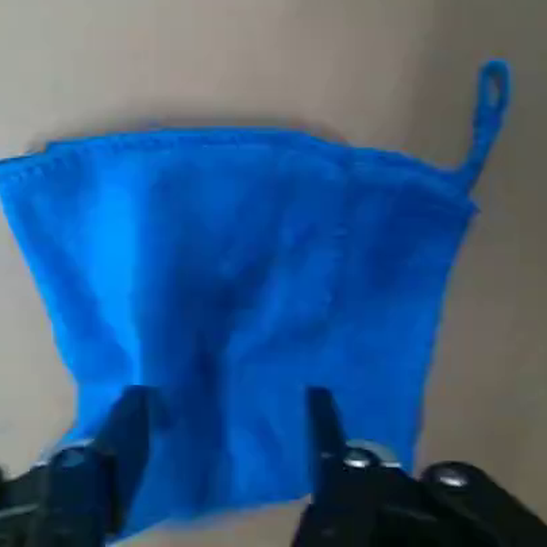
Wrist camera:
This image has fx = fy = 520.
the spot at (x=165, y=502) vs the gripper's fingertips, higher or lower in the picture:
Lower.
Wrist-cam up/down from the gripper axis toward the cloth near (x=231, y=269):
Up.
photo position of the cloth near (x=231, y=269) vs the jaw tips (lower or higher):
Higher.
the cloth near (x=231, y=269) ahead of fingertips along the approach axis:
2.4 centimetres.
